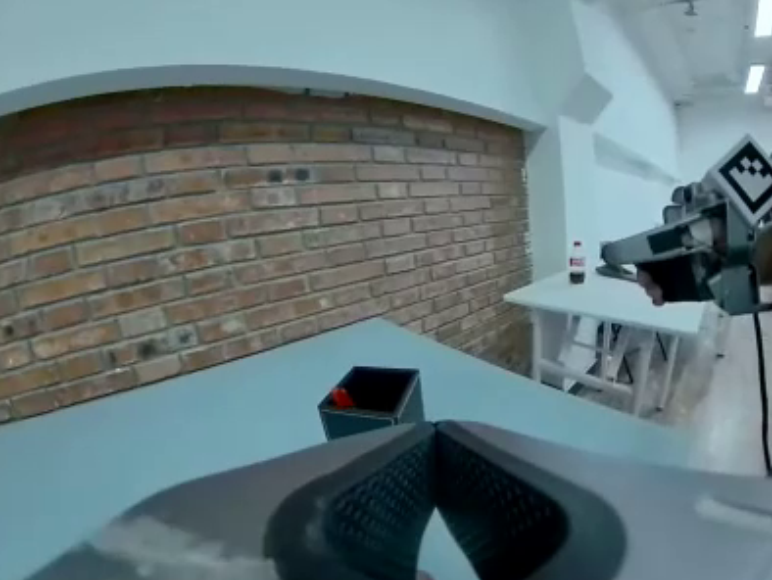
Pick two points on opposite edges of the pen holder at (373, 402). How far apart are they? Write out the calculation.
Actual size ≈ 10.3 cm
Opposite edges: (317, 408), (419, 387)
Size in pixels = √((419 - 317)² + (408 - 387)²) = 104 px
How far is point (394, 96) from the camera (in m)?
0.768
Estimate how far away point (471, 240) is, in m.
1.094
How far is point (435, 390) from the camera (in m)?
0.467
